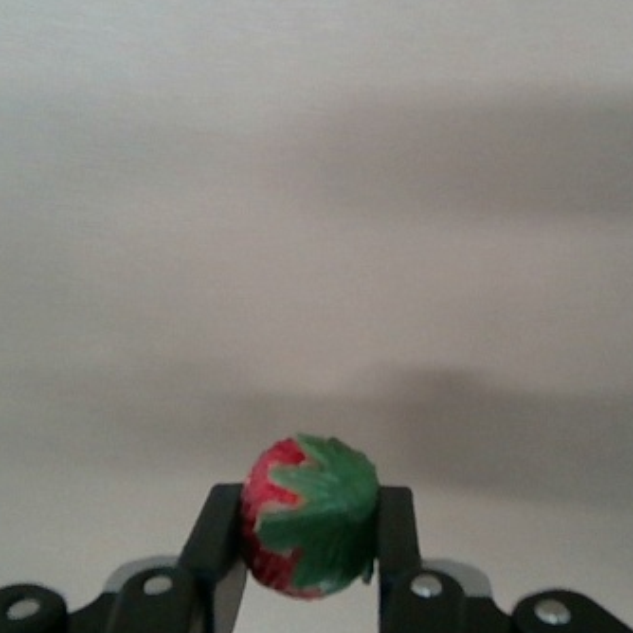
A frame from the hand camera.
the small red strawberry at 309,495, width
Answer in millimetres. Maybe 26 mm.
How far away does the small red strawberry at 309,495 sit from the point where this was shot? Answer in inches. The depth is 5.7 in.
